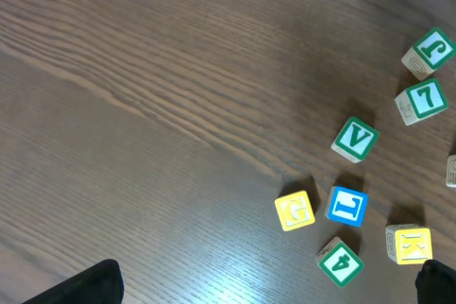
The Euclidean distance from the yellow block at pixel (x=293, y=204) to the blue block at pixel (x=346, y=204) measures 4.7cm.
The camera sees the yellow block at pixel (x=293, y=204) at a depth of 27.6cm.
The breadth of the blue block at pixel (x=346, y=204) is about 3.2cm.
